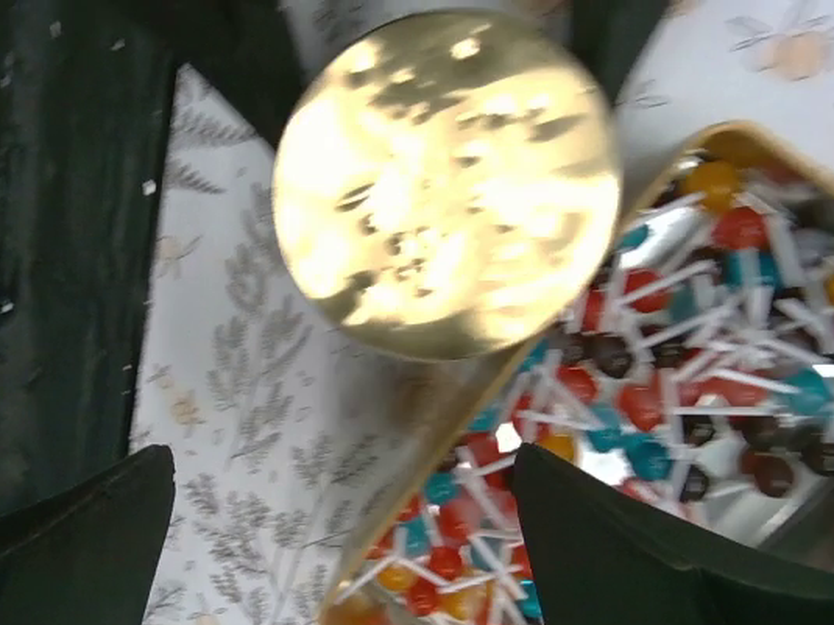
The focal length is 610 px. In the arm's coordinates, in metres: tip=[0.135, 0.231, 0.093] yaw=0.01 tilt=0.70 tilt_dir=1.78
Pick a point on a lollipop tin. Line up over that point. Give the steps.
Lollipop tin: pixel (683, 382)
Spot straight below the gripper: (384, 392)
Error right in the picture ≈ 0.096 m
Error up in the picture ≈ 0.010 m
Picture right, in the arm's axes = (cos(yaw), sin(yaw)) = (cos(0.01), sin(0.01)) = (1.000, 0.010)
Picture up, in the arm's axes = (-sin(yaw), cos(yaw)) = (-0.010, 1.000)
Move = error right × picture right + error up × picture up = 0.096 × (1.000, 0.010) + 0.010 × (-0.010, 1.000) = (0.096, 0.011) m
Goal = tip + move = (0.135, 0.231) + (0.096, 0.011) = (0.231, 0.242) m
Distance to move = √(0.096² + 0.011²) = 0.097 m
Lined up before moving (within 0.02 m)? 0.097 ≥ 0.02, so no
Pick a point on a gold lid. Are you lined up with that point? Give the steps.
Gold lid: pixel (448, 186)
Spot straight below the gripper: (384, 392)
Error right in the picture ≈ 0.023 m
Error up in the picture ≈ 0.065 m
Picture right, in the arm's axes = (cos(yaw), sin(yaw)) = (cos(0.01), sin(0.01)) = (1.000, 0.010)
Picture up, in the arm's axes = (-sin(yaw), cos(yaw)) = (-0.010, 1.000)
Move = error right × picture right + error up × picture up = 0.023 × (1.000, 0.010) + 0.065 × (-0.010, 1.000) = (0.022, 0.065) m
Goal = tip + move = (0.135, 0.231) + (0.022, 0.065) = (0.157, 0.296) m
Distance to move = √(0.022² + 0.065²) = 0.069 m
Lined up (within 0.02 m)? 0.069 ≥ 0.02, so no
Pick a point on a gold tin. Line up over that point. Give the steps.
Gold tin: pixel (357, 624)
Spot straight below the gripper: (384, 392)
Error right in the picture ≈ -0.008 m
Error up in the picture ≈ -0.086 m
Picture right, in the arm's axes = (cos(yaw), sin(yaw)) = (cos(0.01), sin(0.01)) = (1.000, 0.010)
Picture up, in the arm's axes = (-sin(yaw), cos(yaw)) = (-0.010, 1.000)
Move = error right × picture right + error up × picture up = -0.008 × (1.000, 0.010) + (-0.086) × (-0.010, 1.000) = (-0.007, -0.086) m
Goal = tip + move = (0.135, 0.231) + (-0.007, -0.086) = (0.128, 0.145) m
Distance to move = √((-0.007)² + (-0.086)²) = 0.086 m
Lined up before moving (within 0.02 m)? 0.086 ≥ 0.02, so no
